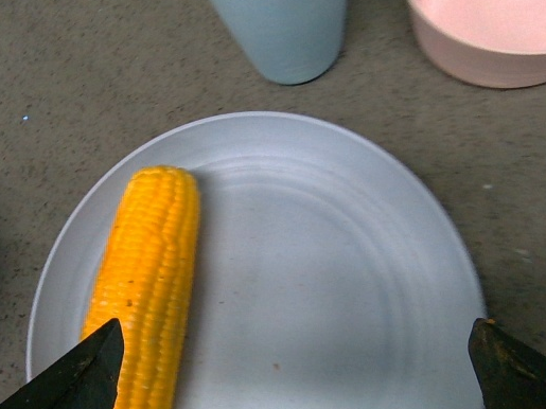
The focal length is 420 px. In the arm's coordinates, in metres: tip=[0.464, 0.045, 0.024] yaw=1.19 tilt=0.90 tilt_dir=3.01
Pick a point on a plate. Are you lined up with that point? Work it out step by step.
Plate: pixel (327, 372)
Spot straight below the gripper: (338, 358)
Gap right in the picture: about -0.006 m
Gap up in the picture: about -0.007 m
Picture right, in the arm's axes = (cos(yaw), sin(yaw)) = (cos(1.19), sin(1.19)) = (0.372, 0.928)
Picture up, in the arm's axes = (-sin(yaw), cos(yaw)) = (-0.928, 0.372)
Move = gap right * picture right + gap up * picture up = -0.006 * (0.372, 0.928) + (-0.007) * (-0.928, 0.372) = (0.004, -0.008) m
Goal = tip + move = (0.464, 0.045) + (0.004, -0.008) = (0.468, 0.037) m
Distance to move = sqrt(0.004^2 + (-0.008)^2) = 0.009 m
Lined up (within 0.02 m)? 0.009 < 0.02, so yes
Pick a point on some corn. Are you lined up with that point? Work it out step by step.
Corn: pixel (142, 287)
Spot straight below the gripper: (338, 358)
Gap right in the picture: about -0.082 m
Gap up in the picture: about 0.029 m
Picture right, in the arm's axes = (cos(yaw), sin(yaw)) = (cos(1.19), sin(1.19)) = (0.372, 0.928)
Picture up, in the arm's axes = (-sin(yaw), cos(yaw)) = (-0.928, 0.372)
Move = gap right * picture right + gap up * picture up = -0.082 * (0.372, 0.928) + 0.029 * (-0.928, 0.372) = (-0.057, -0.065) m
Goal = tip + move = (0.464, 0.045) + (-0.057, -0.065) = (0.407, -0.020) m
Distance to move = sqrt((-0.057)^2 + (-0.065)^2) = 0.086 m
Lined up (within 0.02 m)? 0.086 >= 0.02, so no
